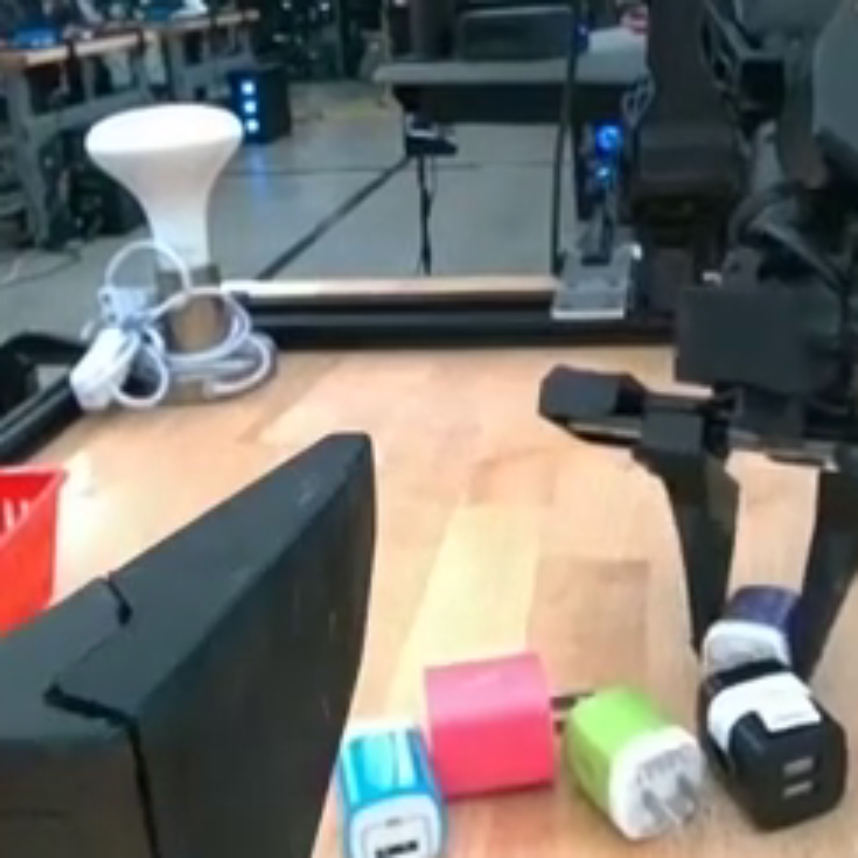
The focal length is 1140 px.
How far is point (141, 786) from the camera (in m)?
0.060
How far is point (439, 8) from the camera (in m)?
1.269
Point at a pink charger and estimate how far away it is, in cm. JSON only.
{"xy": [488, 698], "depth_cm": 36.8}
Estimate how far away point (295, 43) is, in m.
5.570
